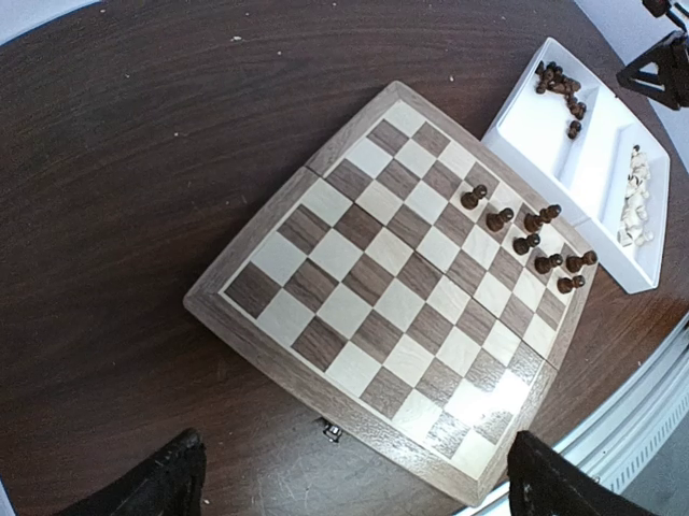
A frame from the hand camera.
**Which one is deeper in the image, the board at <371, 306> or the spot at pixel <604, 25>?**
That's the spot at pixel <604, 25>.

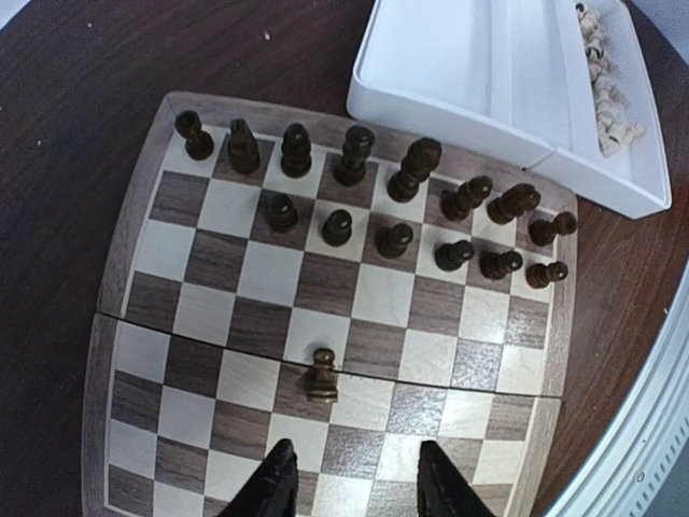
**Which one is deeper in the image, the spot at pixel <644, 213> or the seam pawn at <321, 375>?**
That's the spot at pixel <644, 213>.

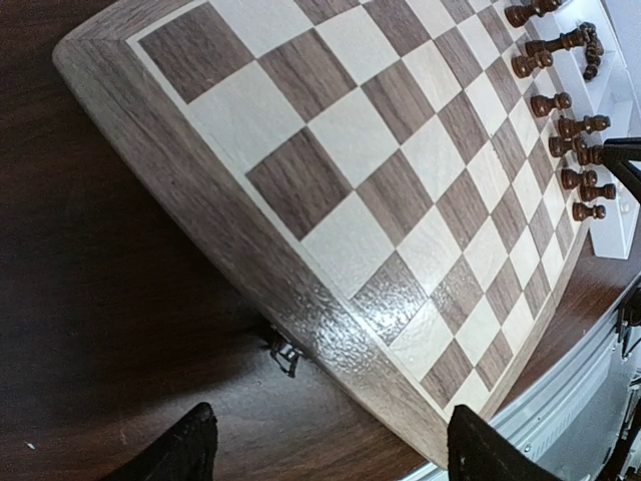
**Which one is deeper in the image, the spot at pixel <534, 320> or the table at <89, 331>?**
That's the spot at pixel <534, 320>.

